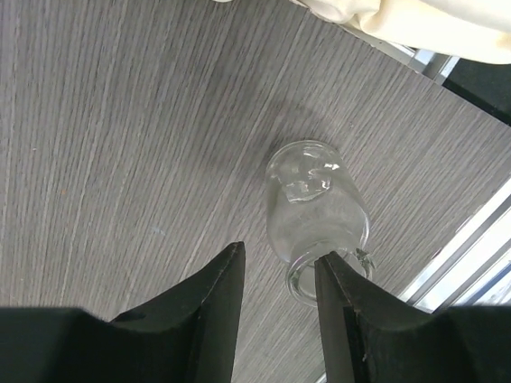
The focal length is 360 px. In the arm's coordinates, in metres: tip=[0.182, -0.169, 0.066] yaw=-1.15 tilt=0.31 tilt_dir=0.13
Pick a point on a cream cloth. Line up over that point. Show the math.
Cream cloth: pixel (484, 24)
Going straight down, the gripper lands at: (276, 232)
Error right in the image: about 0.090 m
Error up in the image: about 0.081 m
Image right, in the arm's axes = (cos(yaw), sin(yaw)) = (cos(-1.15), sin(-1.15)) = (0.408, -0.913)
Image up, in the arm's axes = (-sin(yaw), cos(yaw)) = (0.913, 0.408)
Move = error right * image right + error up * image up = 0.090 * (0.408, -0.913) + 0.081 * (0.913, 0.408) = (0.111, -0.049) m
Target = tip + move = (0.182, -0.169) + (0.111, -0.049) = (0.293, -0.218) m
Length of the move = sqrt(0.111^2 + (-0.049)^2) = 0.121 m
Lined up to begin with (within 0.02 m)? 0.121 >= 0.02, so no
